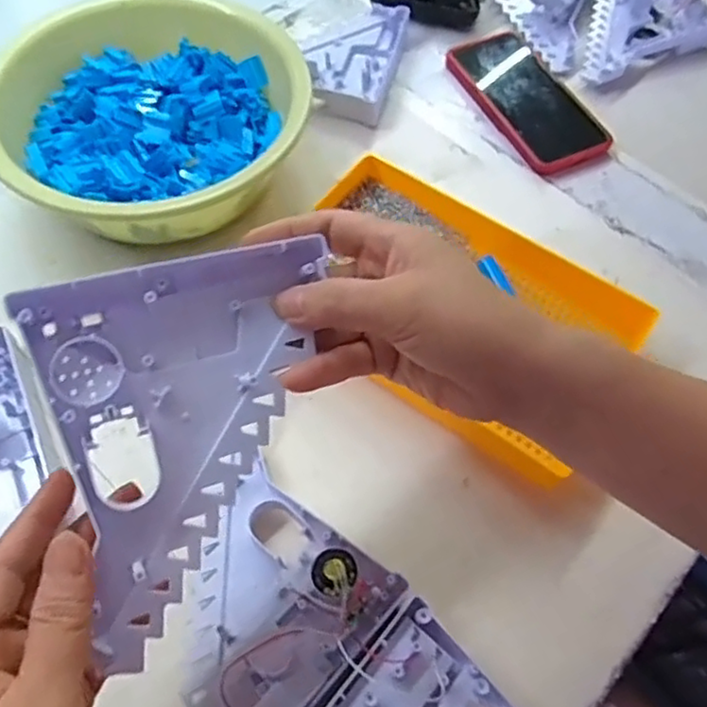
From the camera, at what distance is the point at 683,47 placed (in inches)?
25.63

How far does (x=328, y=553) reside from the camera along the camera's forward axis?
0.385 metres

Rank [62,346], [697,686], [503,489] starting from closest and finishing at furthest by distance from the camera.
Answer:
[62,346] < [503,489] < [697,686]

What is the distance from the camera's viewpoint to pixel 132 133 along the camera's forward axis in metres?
0.514

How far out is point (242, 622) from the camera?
37.2cm

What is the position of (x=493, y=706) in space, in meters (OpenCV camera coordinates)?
(0.072, 0.181, 0.351)

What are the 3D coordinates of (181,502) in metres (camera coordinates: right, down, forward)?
(-0.074, 0.064, 0.290)

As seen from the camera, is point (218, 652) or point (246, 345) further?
point (218, 652)

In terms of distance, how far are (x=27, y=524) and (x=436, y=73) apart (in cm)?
52.1

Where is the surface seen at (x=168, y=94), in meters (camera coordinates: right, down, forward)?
(-0.150, -0.210, 0.529)

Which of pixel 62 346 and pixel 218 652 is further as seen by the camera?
pixel 218 652

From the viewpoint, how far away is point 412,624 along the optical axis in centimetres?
36.6

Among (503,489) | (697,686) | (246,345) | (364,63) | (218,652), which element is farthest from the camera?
(697,686)

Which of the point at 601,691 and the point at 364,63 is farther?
the point at 364,63

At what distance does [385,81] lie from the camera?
58.1 centimetres

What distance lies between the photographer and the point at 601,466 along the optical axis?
329 mm

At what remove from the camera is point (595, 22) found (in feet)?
2.097

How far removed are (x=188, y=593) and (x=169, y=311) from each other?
17.3cm

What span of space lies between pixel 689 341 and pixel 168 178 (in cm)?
40.8

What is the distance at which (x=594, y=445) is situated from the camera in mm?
323

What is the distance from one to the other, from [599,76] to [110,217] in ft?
1.492

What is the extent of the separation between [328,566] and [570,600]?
0.144m
